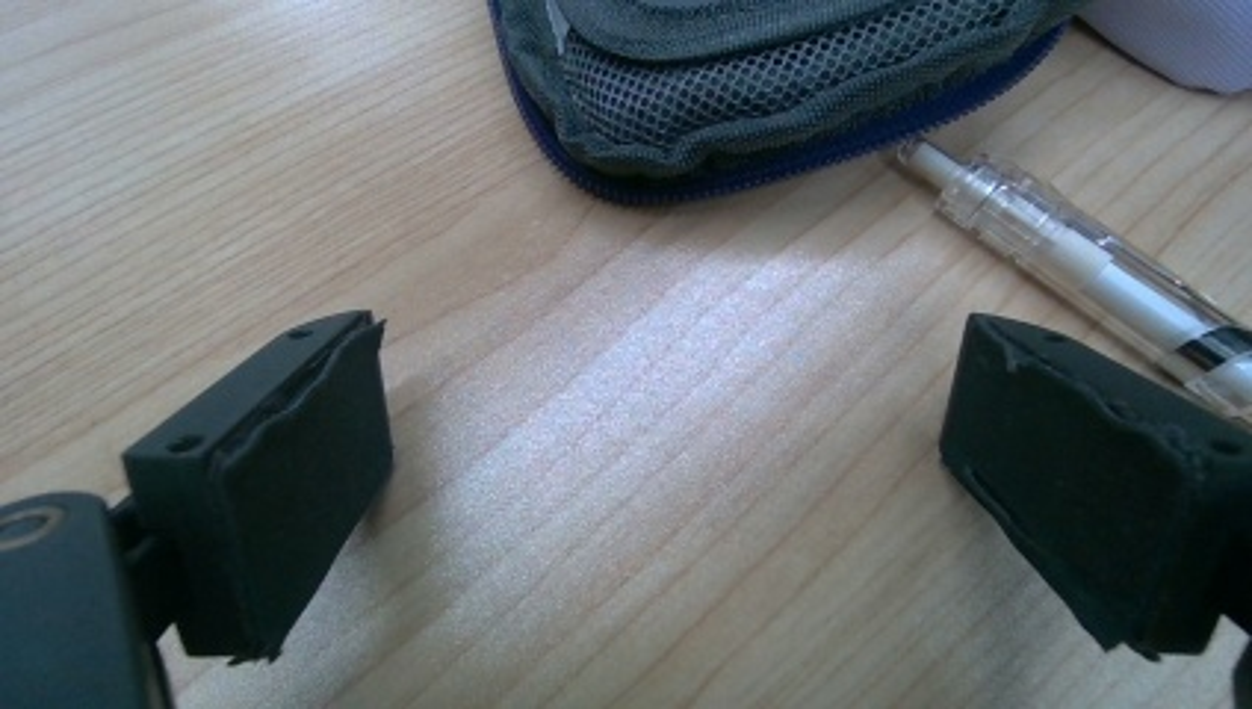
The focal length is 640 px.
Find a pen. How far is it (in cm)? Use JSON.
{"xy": [1096, 273], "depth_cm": 10.4}
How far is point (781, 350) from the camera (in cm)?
10.6
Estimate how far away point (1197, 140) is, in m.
0.126
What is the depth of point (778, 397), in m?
0.103
